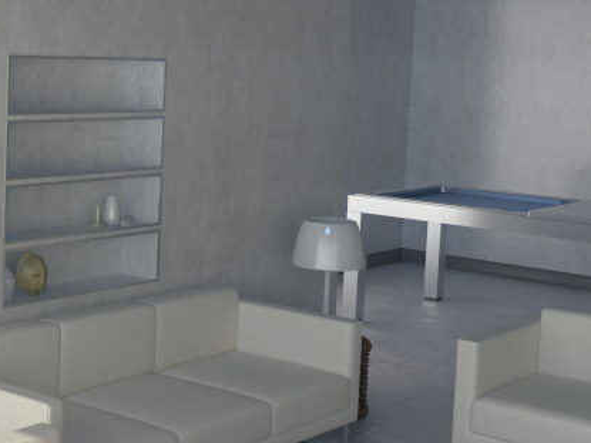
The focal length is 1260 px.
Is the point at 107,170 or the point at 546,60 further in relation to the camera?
the point at 546,60

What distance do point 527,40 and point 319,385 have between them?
5.43m

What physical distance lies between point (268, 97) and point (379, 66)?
4.13 metres

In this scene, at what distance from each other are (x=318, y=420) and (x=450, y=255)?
17.7ft

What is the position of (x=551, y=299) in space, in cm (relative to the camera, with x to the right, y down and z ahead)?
(184, 56, 944)

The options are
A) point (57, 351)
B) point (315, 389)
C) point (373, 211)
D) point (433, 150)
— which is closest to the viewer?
point (57, 351)

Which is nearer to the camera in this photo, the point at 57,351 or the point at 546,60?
the point at 57,351

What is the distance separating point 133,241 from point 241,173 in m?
0.68

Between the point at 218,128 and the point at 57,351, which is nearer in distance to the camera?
the point at 57,351

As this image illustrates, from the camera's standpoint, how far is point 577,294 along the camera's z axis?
31.9 ft

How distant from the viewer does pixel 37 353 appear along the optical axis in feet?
15.4

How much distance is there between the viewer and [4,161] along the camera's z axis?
477 cm

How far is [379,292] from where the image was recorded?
933 centimetres

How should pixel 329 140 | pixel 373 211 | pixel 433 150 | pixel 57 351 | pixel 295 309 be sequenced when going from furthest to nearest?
pixel 433 150, pixel 373 211, pixel 329 140, pixel 295 309, pixel 57 351

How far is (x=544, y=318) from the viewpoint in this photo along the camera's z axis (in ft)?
18.6

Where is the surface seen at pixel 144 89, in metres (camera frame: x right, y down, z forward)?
(-0.67, -0.59, 5.55)

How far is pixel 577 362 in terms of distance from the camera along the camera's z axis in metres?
5.59

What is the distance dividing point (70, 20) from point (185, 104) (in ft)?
2.72

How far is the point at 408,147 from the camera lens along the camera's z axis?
10661 millimetres

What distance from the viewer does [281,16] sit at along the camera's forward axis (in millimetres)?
6153

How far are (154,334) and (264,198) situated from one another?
1193 millimetres

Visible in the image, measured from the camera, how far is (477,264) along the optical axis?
1039 cm

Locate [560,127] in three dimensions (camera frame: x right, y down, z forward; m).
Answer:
(2.01, -0.72, 9.91)
